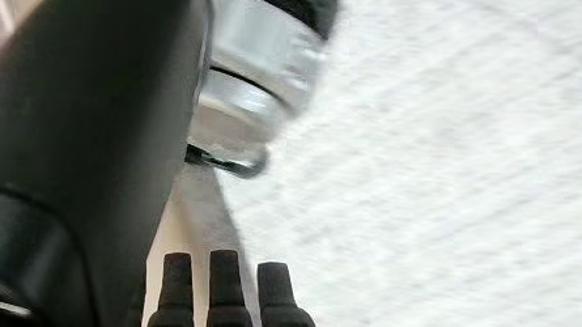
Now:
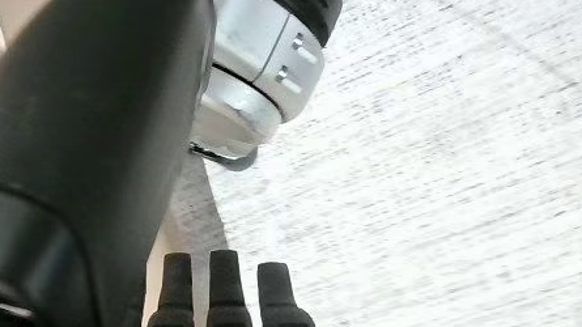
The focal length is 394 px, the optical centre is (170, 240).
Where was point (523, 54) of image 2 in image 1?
[525, 44]
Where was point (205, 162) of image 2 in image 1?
[218, 172]
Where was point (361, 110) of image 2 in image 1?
[369, 110]
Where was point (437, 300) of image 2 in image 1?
[457, 291]
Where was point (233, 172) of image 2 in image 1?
[246, 179]
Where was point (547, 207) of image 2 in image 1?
[560, 191]
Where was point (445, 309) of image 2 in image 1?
[466, 299]
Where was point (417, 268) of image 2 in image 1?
[435, 261]
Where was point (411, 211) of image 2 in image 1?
[425, 205]
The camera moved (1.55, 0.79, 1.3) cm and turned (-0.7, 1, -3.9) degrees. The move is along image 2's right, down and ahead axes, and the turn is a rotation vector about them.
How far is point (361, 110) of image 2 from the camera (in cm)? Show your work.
Same point in image 1: (369, 110)
Lens distortion: small
With the camera's turn undone = (369, 110) rotated by (0.7, -1, 3.9) degrees = (370, 119)
Parallax in x = 370 - 361 = 9 px, too small to triangulate
Depth by eye ≈ 49.4 cm
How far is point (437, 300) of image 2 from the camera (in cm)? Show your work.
Same point in image 1: (457, 291)
Lens distortion: small
With the camera's turn undone = (457, 291) rotated by (0.7, -1, 3.9) degrees = (442, 304)
Parallax in x = 442 - 437 = 5 px, too small to triangulate
Depth by eye ≈ 52.0 cm
